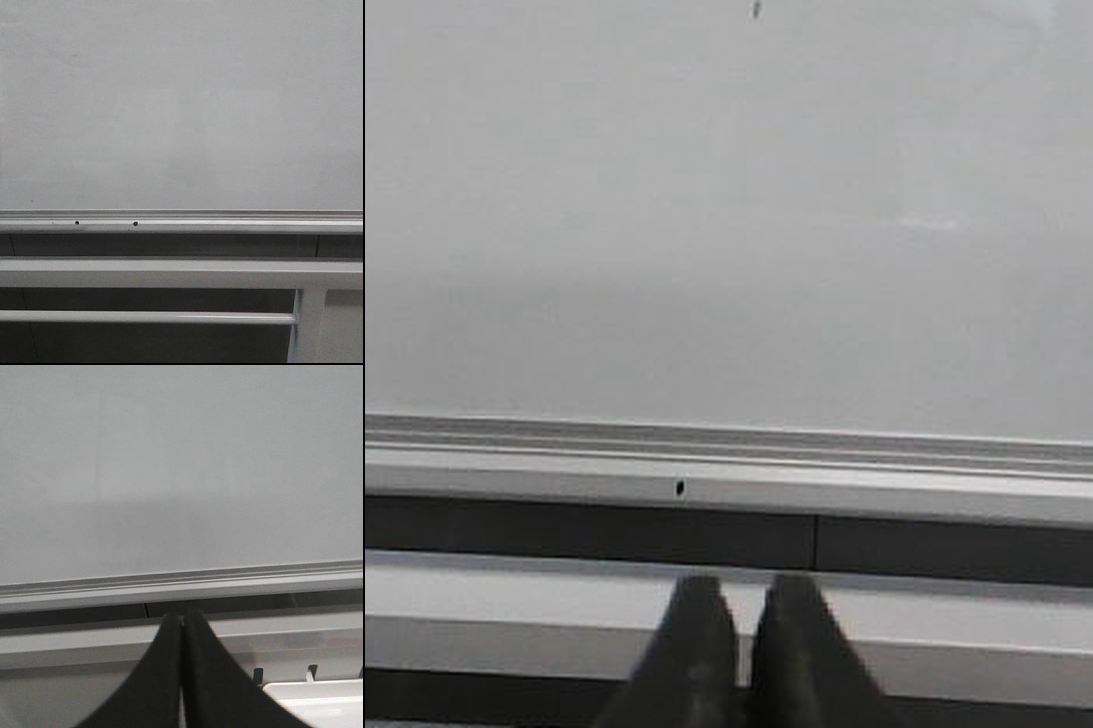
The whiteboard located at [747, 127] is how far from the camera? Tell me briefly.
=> From the lens, the whiteboard located at [747, 127] is about 18.1 centimeters away.
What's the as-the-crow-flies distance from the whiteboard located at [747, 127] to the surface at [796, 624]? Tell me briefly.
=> The whiteboard located at [747, 127] and the surface at [796, 624] sit about 10.1 centimeters from each other.
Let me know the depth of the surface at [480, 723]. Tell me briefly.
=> From the viewpoint of this photo, the surface at [480, 723] is 27.8 centimeters away.
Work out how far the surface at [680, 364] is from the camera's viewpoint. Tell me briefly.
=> The camera sees the surface at [680, 364] at a depth of 21.0 centimeters.
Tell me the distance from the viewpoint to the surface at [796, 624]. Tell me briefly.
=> The camera is separated from the surface at [796, 624] by 10.0 centimeters.
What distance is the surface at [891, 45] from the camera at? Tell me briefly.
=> From the viewpoint of this photo, the surface at [891, 45] is 17.1 centimeters away.
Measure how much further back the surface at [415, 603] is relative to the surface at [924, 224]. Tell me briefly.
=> The front-to-back separation from the surface at [924, 224] back to the surface at [415, 603] is 7.0 centimeters.
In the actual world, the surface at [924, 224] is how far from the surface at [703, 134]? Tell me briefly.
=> The Euclidean distance from the surface at [924, 224] to the surface at [703, 134] measures 3.9 centimeters.
